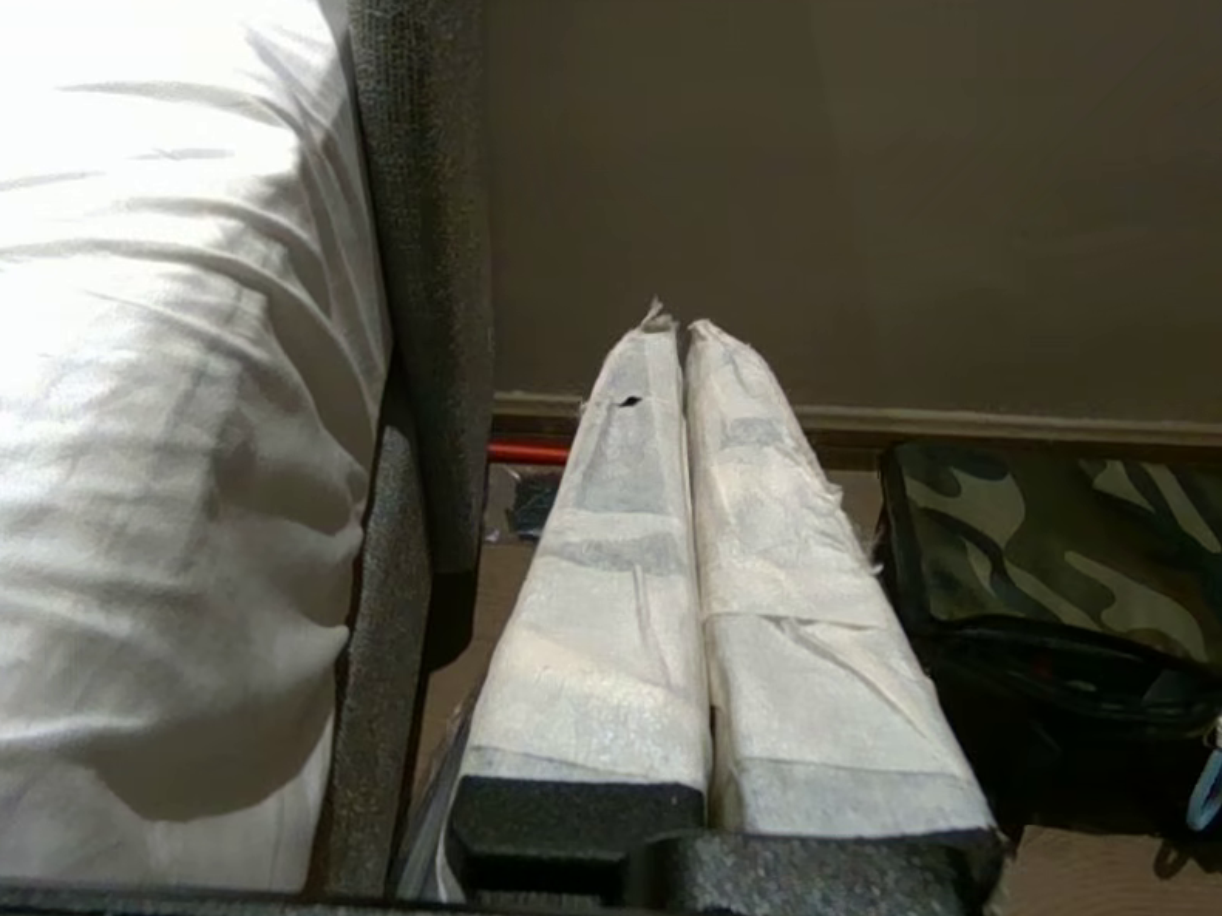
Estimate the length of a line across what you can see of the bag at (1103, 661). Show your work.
Real span ≈ 29.2 cm
Edges: (1094, 830), (1115, 461)
Span in pixels = sqrt((1115 - 1094)^2 + (830 - 461)^2) = 370 px
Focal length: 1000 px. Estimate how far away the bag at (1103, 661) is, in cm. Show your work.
Distance = focal length * real span / span in pixels = 1000 * 29.2 / 370 = 78.9 cm
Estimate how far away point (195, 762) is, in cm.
30.8
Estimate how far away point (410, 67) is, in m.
0.485
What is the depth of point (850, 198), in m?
0.846
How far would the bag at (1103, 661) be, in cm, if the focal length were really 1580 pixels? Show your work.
Distance = focal length * real span / span in pixels = 1580 * 29.2 / 370 = 124.7 cm
